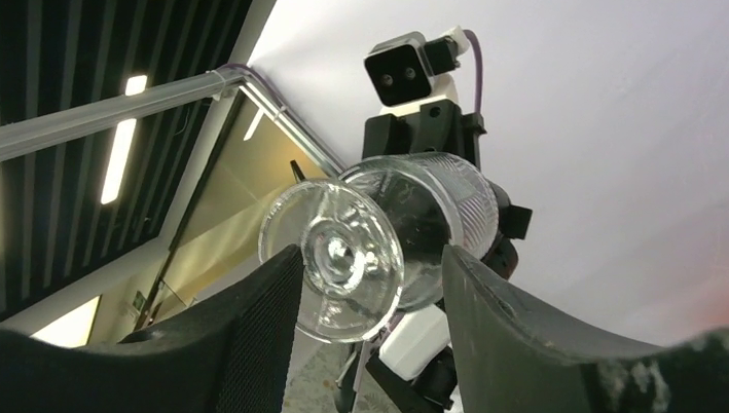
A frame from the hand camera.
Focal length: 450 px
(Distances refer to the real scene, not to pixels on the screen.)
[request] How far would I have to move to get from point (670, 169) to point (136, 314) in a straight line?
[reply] 547.2 centimeters
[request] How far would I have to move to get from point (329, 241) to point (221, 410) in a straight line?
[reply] 7.6 centimeters
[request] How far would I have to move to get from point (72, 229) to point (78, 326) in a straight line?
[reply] 157.3 centimeters
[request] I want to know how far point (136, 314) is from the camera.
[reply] 500.9 centimeters
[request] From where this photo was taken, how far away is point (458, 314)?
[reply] 12.2 centimeters
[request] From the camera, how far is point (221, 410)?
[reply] 7.3 centimeters
